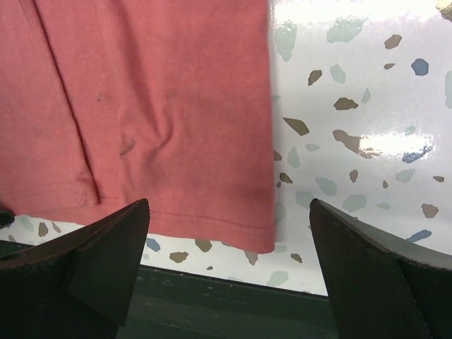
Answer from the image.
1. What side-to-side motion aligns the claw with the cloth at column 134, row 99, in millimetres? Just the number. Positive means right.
-68
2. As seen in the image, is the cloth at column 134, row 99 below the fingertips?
no
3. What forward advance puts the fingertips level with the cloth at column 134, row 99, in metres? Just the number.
0.085
